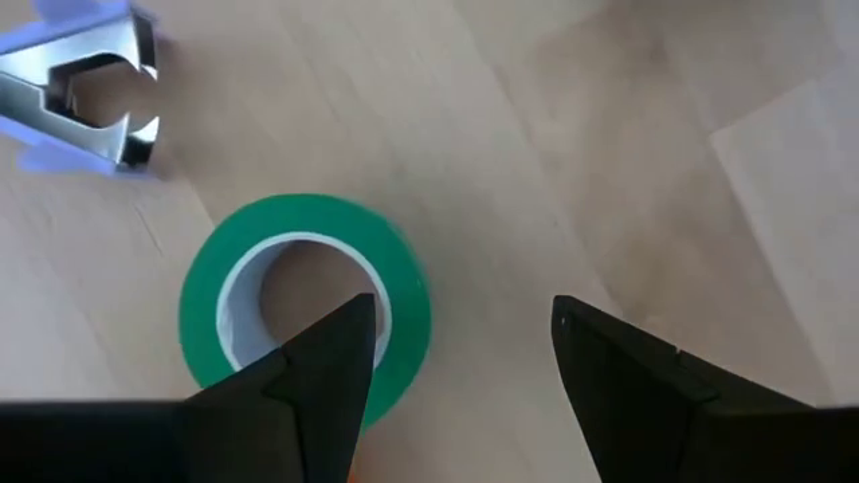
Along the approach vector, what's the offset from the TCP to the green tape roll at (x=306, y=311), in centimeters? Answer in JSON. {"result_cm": 2}
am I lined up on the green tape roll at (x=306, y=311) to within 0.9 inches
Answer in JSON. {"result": false}
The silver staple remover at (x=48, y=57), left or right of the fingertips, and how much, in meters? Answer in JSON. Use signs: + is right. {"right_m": -0.11}
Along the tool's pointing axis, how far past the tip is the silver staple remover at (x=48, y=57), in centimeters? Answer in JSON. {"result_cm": 2}
